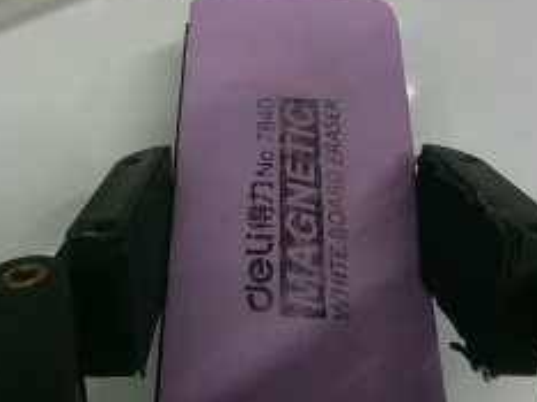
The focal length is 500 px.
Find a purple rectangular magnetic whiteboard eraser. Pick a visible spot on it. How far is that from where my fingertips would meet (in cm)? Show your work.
Where the fingertips would meet: pixel (290, 201), depth ≈ 11.4 cm
Purple rectangular magnetic whiteboard eraser: pixel (299, 359), depth ≈ 7.8 cm
Forward = object depth - fingertip depth = 7.8 - 11.4 = -3.6 cm
Right of the fingertips ≈ -0.2 cm
Down from the fingertips ≈ 2.2 cm
Total distance = sqrt(forward^2 + right^2 + down^2) = sqrt((-3.6)^2 + (-0.2)^2 + 2.2^2) = 4.2 cm
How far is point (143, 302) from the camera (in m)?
0.075
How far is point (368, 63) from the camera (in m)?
0.102
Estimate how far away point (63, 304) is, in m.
0.061
